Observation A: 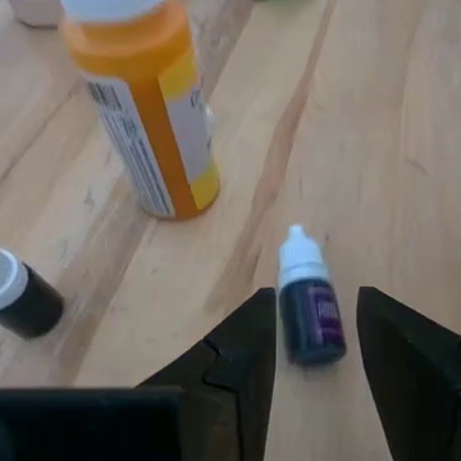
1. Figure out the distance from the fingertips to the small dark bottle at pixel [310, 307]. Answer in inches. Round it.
1
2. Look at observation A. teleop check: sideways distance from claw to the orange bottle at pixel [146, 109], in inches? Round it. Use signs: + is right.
-2
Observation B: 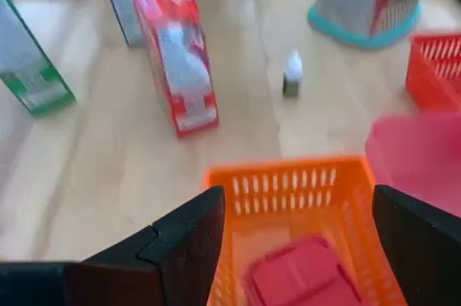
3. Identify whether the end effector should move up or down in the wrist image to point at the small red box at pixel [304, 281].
down
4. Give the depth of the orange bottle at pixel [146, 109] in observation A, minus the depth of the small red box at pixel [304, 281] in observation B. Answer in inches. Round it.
-1
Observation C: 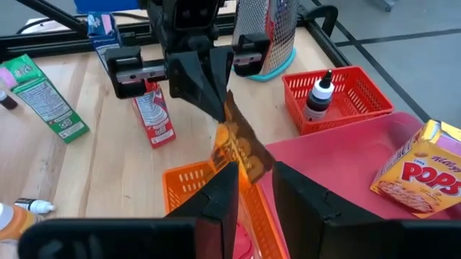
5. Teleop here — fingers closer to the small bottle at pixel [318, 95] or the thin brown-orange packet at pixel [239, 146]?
thin brown-orange packet
